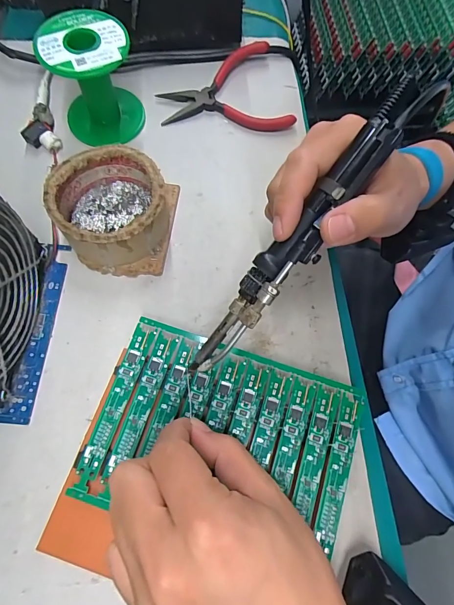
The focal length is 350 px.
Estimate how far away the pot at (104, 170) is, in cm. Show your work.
Endpoints: (43, 200), (178, 200)
True span ≈ 10.5 cm
Span in pixels = 178 − 43 = 135 px
Depth = focal length × true span / span in pixels = 350 × 10.5 / 135 = 27.2 cm
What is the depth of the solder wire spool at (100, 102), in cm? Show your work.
Endpoints: (74, 9), (102, 145)
True span ≈ 11.7 cm
Span in pixels = √((102 − 74)² + (145 − 9)²) = 139 px
Depth = focal length × true span / span in pixels = 350 × 11.7 / 139 = 29.5 cm
